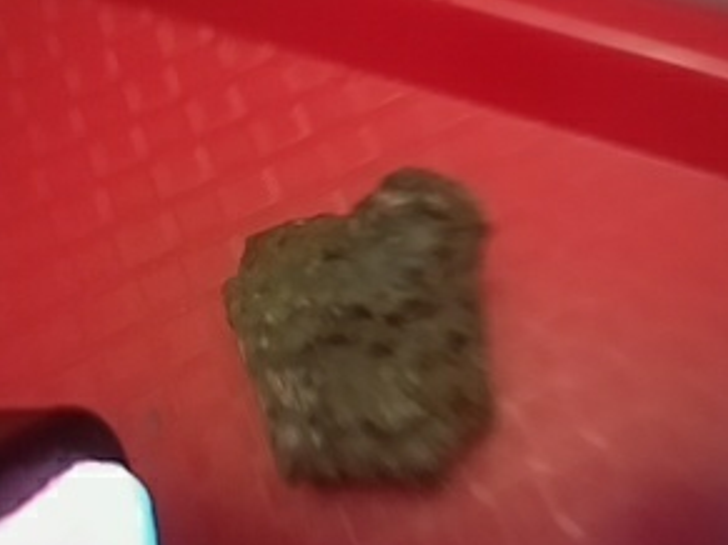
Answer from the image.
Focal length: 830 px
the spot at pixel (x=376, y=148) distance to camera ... 141 millimetres
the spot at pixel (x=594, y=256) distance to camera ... 132 millimetres
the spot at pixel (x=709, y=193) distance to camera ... 132 millimetres
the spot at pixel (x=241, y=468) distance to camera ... 129 millimetres
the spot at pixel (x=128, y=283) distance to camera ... 139 millimetres
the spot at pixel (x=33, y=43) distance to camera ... 153 millimetres
